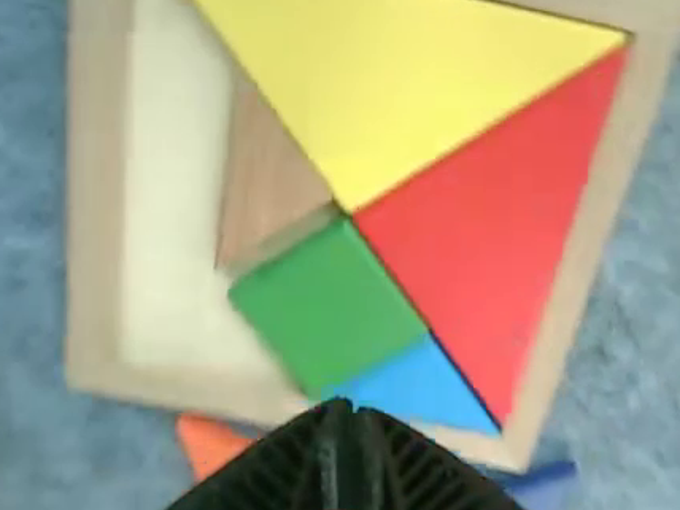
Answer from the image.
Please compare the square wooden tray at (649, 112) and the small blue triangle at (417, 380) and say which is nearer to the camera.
the square wooden tray
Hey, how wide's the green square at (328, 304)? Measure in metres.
0.03 metres
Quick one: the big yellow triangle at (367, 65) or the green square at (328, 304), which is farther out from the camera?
the green square
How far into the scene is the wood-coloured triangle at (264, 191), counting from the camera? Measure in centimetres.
16 centimetres
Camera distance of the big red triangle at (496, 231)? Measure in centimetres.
16 centimetres
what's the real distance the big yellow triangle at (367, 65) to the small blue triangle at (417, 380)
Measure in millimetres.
76 millimetres
